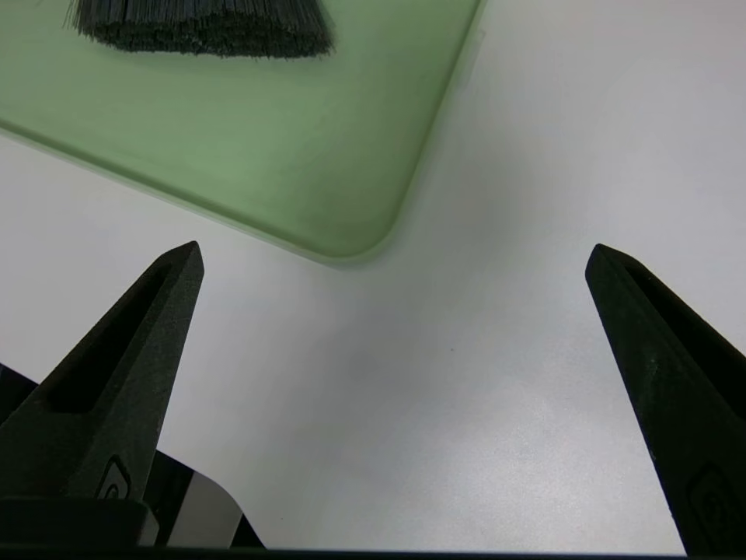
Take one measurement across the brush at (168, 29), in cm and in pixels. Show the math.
Physical span ~ 14.1 cm
Opposite edges: (76, 29), (329, 29)
Apparent span = 329 - 76 = 253 px
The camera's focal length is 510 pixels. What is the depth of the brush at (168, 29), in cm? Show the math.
Depth = focal length * physical span / apparent span = 510 * 14.1 / 253 = 28.4 cm
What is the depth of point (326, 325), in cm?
27.8
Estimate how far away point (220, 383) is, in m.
0.29
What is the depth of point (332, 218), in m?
0.28
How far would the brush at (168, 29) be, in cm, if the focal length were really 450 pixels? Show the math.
Depth = focal length * physical span / apparent span = 450 * 14.1 / 253 = 25.1 cm
